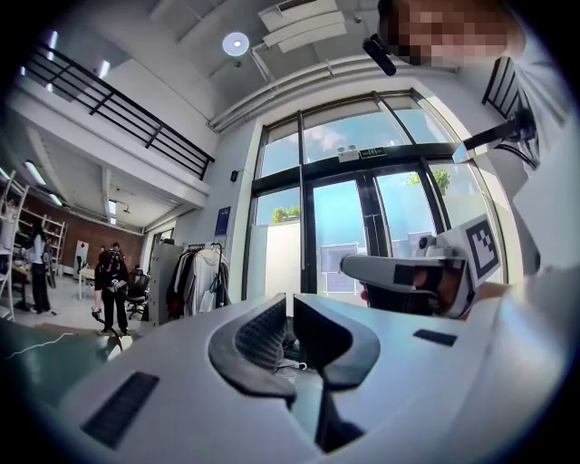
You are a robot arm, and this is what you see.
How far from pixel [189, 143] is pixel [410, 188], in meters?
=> 3.929 m
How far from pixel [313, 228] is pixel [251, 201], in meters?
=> 1.178 m
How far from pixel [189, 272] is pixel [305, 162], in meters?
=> 2.196 m
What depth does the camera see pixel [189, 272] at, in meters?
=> 1.354 m
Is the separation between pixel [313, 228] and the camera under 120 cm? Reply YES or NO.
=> NO
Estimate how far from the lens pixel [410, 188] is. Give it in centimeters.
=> 132.3 cm
